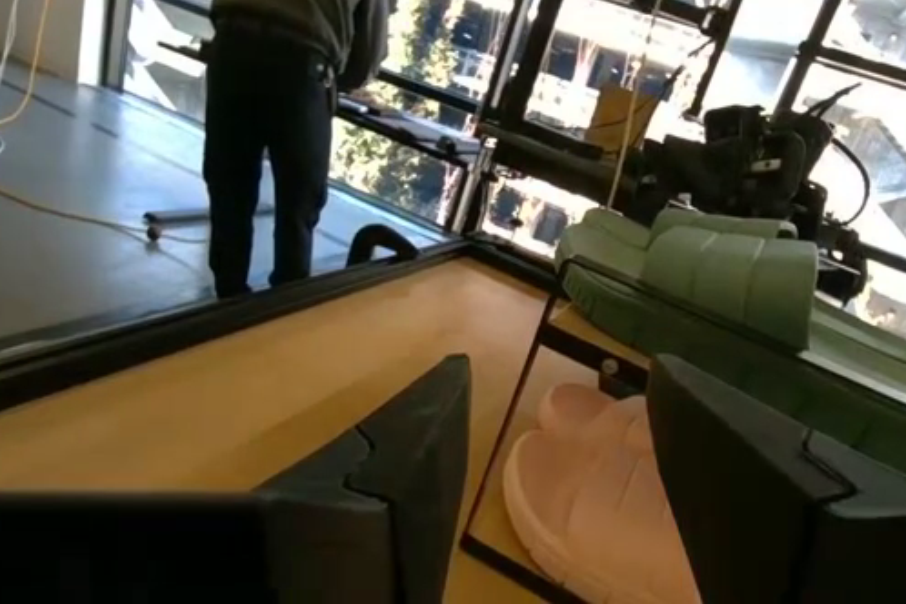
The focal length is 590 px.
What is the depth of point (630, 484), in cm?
40.1
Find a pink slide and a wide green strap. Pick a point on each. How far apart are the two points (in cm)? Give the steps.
Pink slide: pixel (595, 530), depth ~ 36.0 cm
Wide green strap: pixel (737, 275), depth ~ 24.2 cm
Offset across the image ~ 16.0 cm
Depth offset = 36.0 - 24.2 = 11.8 cm
Total distance = sqrt(offset across the image**2 + depth offset**2) = sqrt(16.0**2 + 11.8**2) = 19.9 cm
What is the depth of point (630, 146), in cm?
117.4
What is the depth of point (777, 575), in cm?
6.4
